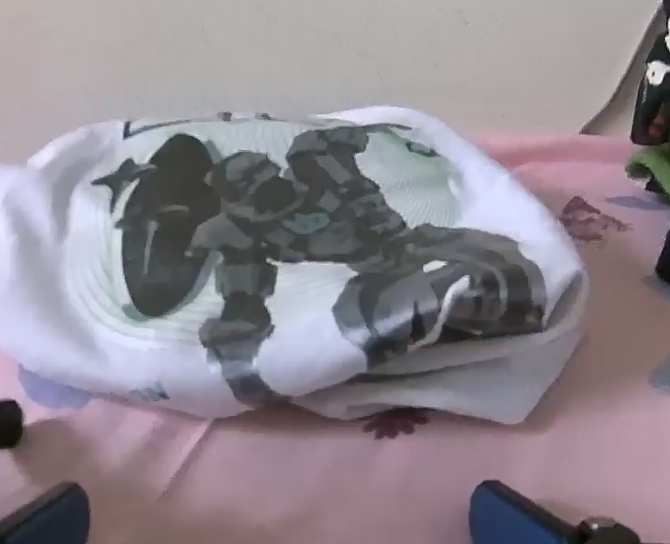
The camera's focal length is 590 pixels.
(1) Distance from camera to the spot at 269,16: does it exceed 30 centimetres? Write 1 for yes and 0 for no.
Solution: 1
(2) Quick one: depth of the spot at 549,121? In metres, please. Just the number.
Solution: 0.383
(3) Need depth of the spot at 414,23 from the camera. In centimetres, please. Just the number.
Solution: 37.7
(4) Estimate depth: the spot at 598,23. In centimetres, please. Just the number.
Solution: 34.0
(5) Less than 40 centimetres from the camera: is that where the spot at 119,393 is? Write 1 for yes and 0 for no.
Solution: 1
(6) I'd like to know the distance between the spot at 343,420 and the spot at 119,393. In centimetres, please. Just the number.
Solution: 7.9
